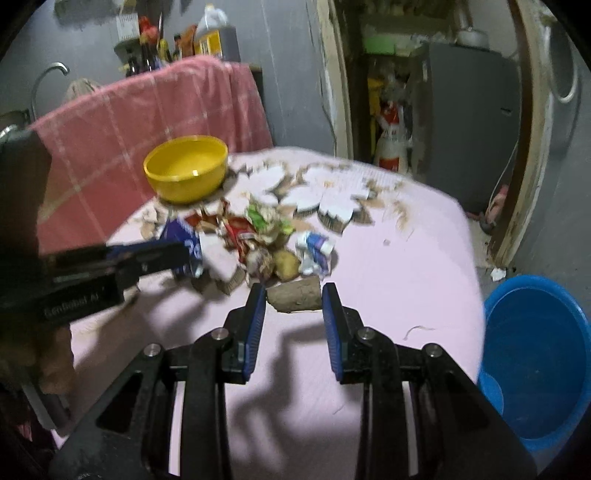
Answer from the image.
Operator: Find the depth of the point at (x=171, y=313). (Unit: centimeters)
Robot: 17.1 centimeters, roughly.
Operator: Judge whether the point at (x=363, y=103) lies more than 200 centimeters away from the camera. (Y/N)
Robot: N.
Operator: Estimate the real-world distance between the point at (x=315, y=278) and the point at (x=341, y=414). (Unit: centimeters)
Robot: They're about 8.8 centimeters apart.
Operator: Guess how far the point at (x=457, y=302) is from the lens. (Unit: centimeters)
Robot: It's roughly 14.7 centimeters from the lens.
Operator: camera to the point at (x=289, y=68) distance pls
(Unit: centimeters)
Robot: I'd say 55.8 centimeters.
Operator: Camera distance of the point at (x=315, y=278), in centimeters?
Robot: 12.5 centimeters or so.
